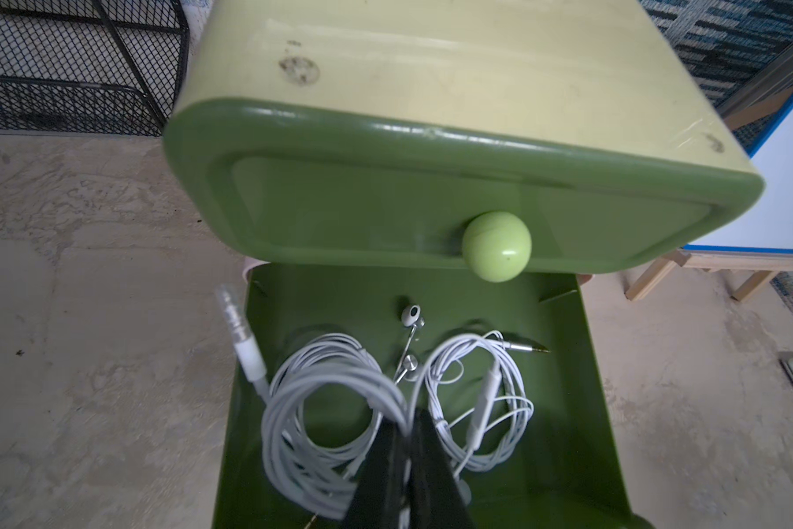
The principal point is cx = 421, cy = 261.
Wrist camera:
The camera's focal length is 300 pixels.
Query: How is the round light-green knob positioned relative to the gripper's fingertips? Answer with x, y, z in cm, where the camera axes are x right, y down, z forward.
Result: (2.9, -5.6, 0.2)
